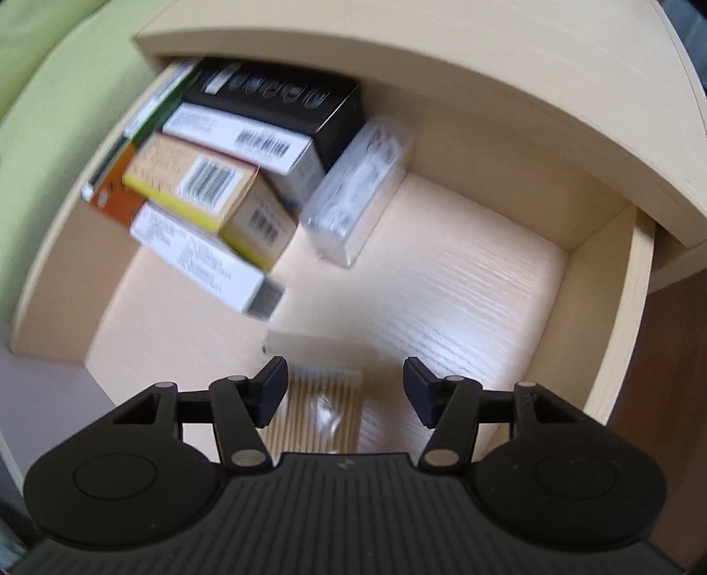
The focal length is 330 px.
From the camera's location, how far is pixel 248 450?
2.35 inches

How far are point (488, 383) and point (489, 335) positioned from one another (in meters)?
0.03

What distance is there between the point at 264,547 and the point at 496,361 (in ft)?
0.58

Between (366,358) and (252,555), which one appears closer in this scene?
(252,555)

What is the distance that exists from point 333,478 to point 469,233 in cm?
17.9

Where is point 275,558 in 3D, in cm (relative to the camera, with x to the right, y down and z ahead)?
(-0.9, 3.8, 3.3)

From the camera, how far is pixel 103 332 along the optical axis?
0.23m

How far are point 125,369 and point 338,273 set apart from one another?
0.19 metres

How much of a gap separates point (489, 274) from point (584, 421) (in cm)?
14.0

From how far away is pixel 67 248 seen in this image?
183 mm

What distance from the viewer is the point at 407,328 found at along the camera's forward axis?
19.4cm

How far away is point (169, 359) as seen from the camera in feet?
0.71

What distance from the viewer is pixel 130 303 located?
23.4 centimetres

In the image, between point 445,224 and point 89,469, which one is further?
point 445,224

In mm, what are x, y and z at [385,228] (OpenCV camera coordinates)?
(26, -35, 209)

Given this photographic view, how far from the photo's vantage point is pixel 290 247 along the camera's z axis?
0.22 meters

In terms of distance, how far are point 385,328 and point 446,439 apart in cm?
13.2

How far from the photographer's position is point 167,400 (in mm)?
75

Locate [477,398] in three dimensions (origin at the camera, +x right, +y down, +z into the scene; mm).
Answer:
(36, 31, 81)

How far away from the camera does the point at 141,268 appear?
0.24 metres

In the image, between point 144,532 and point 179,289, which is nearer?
point 144,532
